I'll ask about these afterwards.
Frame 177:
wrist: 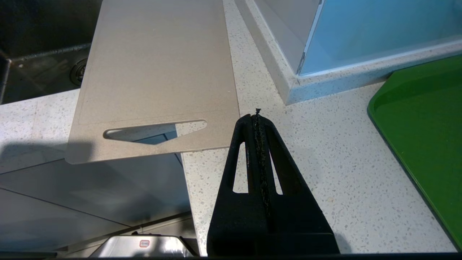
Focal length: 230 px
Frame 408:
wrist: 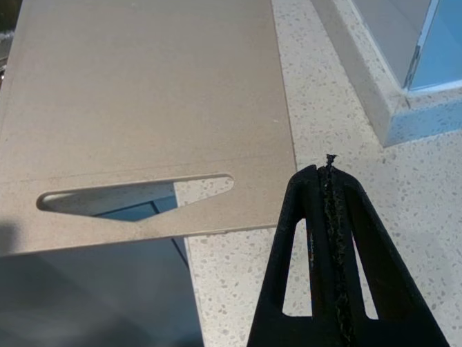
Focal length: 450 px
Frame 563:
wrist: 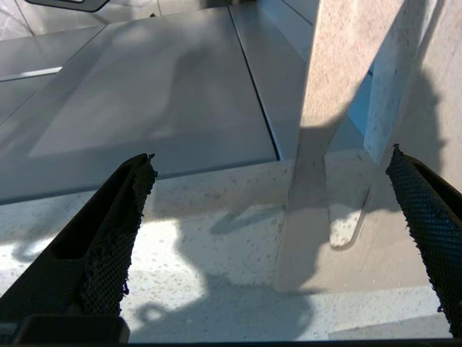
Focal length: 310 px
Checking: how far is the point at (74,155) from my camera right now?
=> The camera sees the point at (74,155) at a depth of 11.5 inches.
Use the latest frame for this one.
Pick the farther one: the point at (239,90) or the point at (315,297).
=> Of the point at (239,90) and the point at (315,297), the one farther from the camera is the point at (239,90).
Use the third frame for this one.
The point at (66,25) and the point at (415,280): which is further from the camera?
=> Of the two, the point at (66,25) and the point at (415,280), the farther is the point at (66,25).
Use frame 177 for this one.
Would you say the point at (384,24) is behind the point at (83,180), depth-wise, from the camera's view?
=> No
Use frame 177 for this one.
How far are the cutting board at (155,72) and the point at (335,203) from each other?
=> The distance separating the cutting board at (155,72) and the point at (335,203) is roughly 13.8 inches.
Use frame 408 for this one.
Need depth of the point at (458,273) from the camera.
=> The distance from the camera to the point at (458,273) is 12.0 inches.
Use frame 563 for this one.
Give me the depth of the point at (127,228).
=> The camera is separated from the point at (127,228) by 3.9 inches.
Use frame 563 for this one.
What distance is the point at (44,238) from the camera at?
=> The camera is separated from the point at (44,238) by 7.2 inches.
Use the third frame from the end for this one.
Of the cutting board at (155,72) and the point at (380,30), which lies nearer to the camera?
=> For the cutting board at (155,72) versus the point at (380,30), closer to the camera is the point at (380,30).
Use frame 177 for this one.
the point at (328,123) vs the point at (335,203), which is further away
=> Given the point at (328,123) and the point at (335,203), the farther one from the lens is the point at (328,123).
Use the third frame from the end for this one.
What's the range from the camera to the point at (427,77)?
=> Along the camera's viewing axis, the point at (427,77) is 14.5 inches out.
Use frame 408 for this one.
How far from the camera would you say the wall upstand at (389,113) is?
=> The wall upstand at (389,113) appears at a camera distance of 13.2 inches.
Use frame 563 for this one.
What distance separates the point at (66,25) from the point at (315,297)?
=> Measured in 3D, the distance from the point at (66,25) to the point at (315,297) is 32.5 inches.
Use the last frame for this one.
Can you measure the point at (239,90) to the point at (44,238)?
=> The Euclidean distance from the point at (239,90) to the point at (44,238) measures 10.0 inches.
